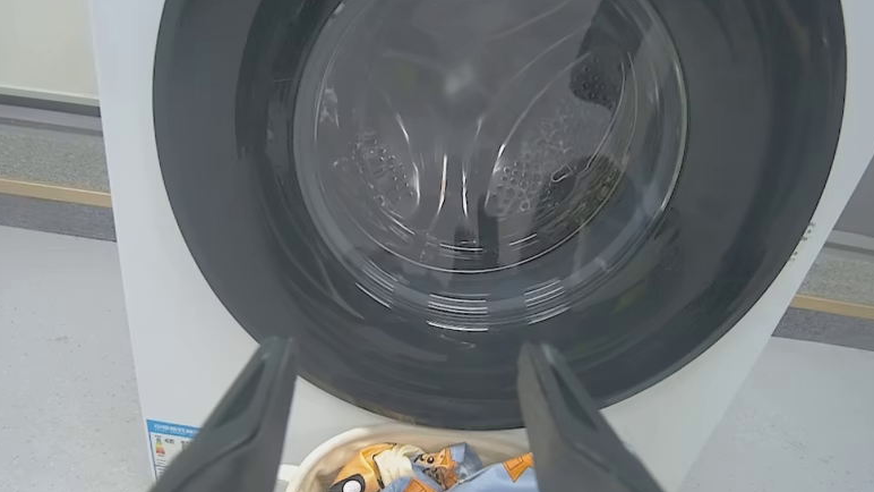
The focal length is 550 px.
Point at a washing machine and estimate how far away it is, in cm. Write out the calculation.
Pixel: (496, 121)
Edge pixels: (111, 194), (850, 194)
Size in pixels = 850 − 111 = 739 px
Physical size ≈ 61.0 cm
Distance from the camera = focal length × physical size ÷ size in pixels = 550 × 61.0 ÷ 739 = 45.4 cm
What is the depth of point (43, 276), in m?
1.086
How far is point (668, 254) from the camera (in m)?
0.448
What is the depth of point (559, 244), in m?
0.494
